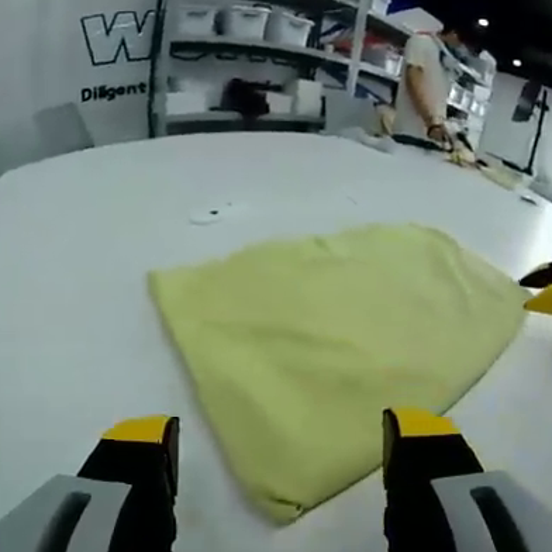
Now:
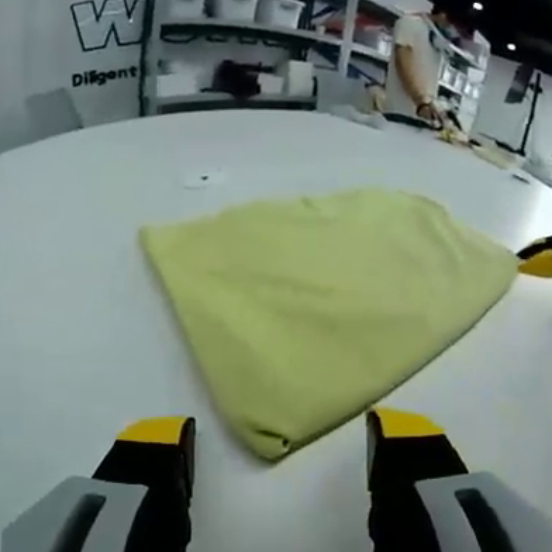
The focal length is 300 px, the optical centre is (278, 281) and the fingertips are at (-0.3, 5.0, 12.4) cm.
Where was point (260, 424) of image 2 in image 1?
[275, 492]
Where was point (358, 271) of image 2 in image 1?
[371, 318]
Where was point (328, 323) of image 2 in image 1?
[340, 377]
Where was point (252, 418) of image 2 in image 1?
[268, 487]
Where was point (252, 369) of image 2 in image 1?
[265, 431]
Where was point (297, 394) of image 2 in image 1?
[309, 455]
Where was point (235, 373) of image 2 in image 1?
[249, 436]
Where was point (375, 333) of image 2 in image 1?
[387, 387]
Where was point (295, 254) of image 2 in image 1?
[307, 302]
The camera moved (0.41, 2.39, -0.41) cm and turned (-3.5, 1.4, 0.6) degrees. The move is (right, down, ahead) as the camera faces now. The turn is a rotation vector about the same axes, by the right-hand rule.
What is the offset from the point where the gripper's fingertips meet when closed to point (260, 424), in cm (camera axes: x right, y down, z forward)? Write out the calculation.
Match in image 1: (275, 492)
Lens distortion: too large to triangulate
Depth by eye ≈ 12.8 cm
Right of the camera ≈ -0.9 cm
Down from the camera ≈ 6.7 cm
From the fingertips = (right, down, depth) − fingertips = (-0.9, 6.7, 12.8) − (-0.3, 5.0, 12.4) = (-0.6, 1.7, 0.4) cm
Between the fingers? maybe
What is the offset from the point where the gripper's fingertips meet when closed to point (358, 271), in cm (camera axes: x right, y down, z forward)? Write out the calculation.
Match in image 1: (371, 318)
Lens distortion: too large to triangulate
Depth by eye ≈ 23.6 cm
Right of the camera = (x − centre x) × depth ÷ focal length = (358 − 278) × 23.6 ÷ 300 = 6.3 cm
Down from the camera = (y − centre y) × depth ÷ focal length = (271 − 281) × 23.6 ÷ 300 = -0.8 cm
From the fingertips = (right, down, depth) − fingertips = (6.3, -0.8, 23.6) − (-0.3, 5.0, 12.4) = (6.6, -5.8, 11.2) cm
Between the fingers? no
